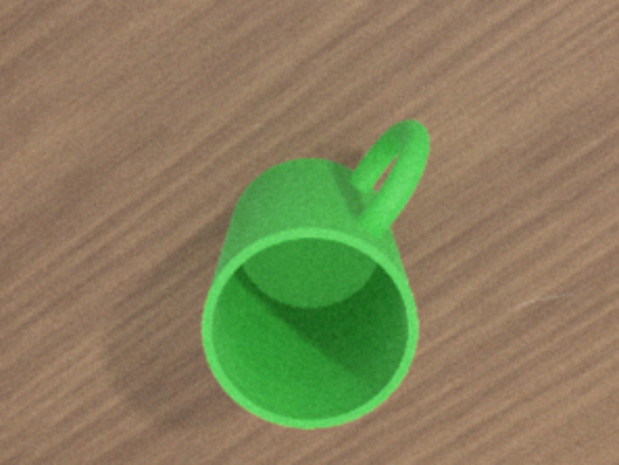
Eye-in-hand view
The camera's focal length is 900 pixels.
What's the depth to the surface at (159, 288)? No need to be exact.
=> 40 centimeters
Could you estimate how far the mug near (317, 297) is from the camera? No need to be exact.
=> 40 centimeters
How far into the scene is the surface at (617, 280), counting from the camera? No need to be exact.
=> 40 centimeters
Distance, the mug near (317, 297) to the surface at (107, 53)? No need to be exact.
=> 14 centimeters
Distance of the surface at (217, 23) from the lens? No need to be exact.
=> 37 centimeters
